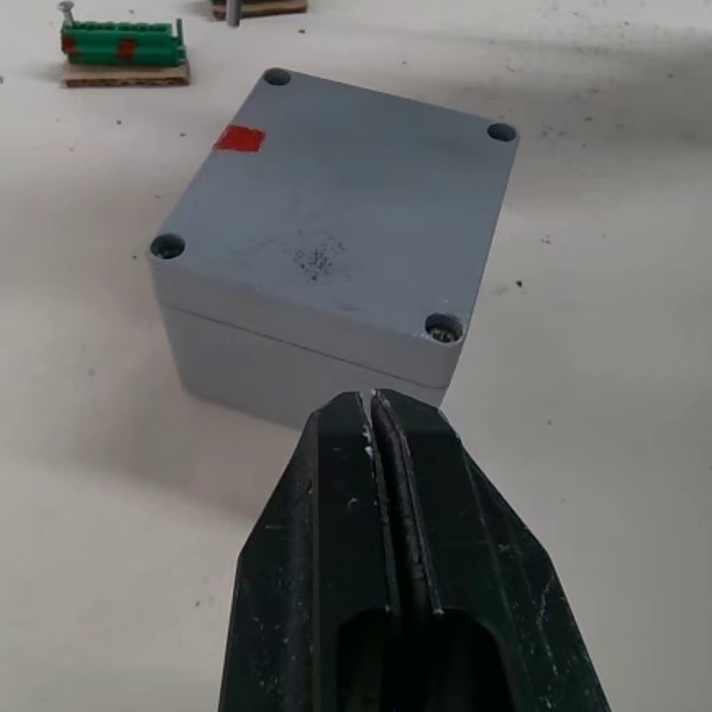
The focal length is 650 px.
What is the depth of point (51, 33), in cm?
28.1
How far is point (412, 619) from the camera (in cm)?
6.1
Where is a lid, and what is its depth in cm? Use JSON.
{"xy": [337, 220], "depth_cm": 14.5}
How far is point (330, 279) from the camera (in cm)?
13.5
